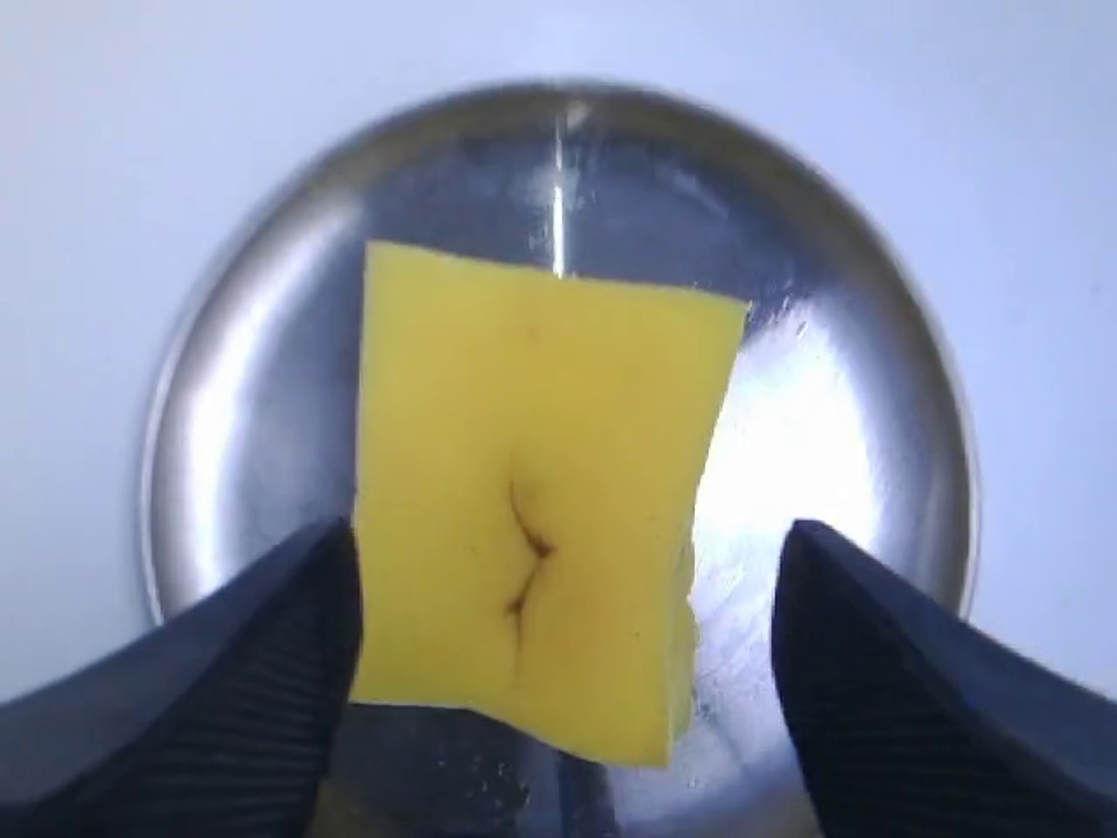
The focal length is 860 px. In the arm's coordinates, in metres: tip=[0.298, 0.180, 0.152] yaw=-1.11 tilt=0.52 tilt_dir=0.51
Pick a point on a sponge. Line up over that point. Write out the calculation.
Sponge: at (526, 473)
Spot straight below the gripper: (565, 579)
Error right in the image ≈ -0.011 m
Error up in the image ≈ 0.029 m
Image right, in the arm's axes = (cos(yaw), sin(yaw)) = (cos(-1.11), sin(-1.11)) = (0.445, -0.896)
Image up, in the arm's axes = (-sin(yaw), cos(yaw)) = (0.896, 0.445)
Move = error right × image right + error up × image up = -0.011 × (0.445, -0.896) + 0.029 × (0.896, 0.445) = (0.021, 0.023) m
New position = tip + move = (0.298, 0.180) + (0.021, 0.023) = (0.319, 0.203) m
Length of the move = √(0.021² + 0.023²) = 0.031 m
Lined up already (within 0.02 m)? 0.031 ≥ 0.02, so no
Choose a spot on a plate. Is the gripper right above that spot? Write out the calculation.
Plate: at (229, 402)
Spot straight below the gripper: (565, 579)
Error right in the image ≈ -0.114 m
Error up in the image ≈ 0.054 m
Image right, in the arm's axes = (cos(yaw), sin(yaw)) = (cos(-1.11), sin(-1.11)) = (0.445, -0.896)
Image up, in the arm's axes = (-sin(yaw), cos(yaw)) = (0.896, 0.445)
Move = error right × image right + error up × image up = -0.114 × (0.445, -0.896) + 0.054 × (0.896, 0.445) = (-0.002, 0.126) m
New position = tip + move = (0.298, 0.180) + (-0.002, 0.126) = (0.296, 0.306) m
Length of the move = √((-0.002)² + 0.126²) = 0.126 m
Lined up (within 0.02 m)? 0.126 ≥ 0.02, so no
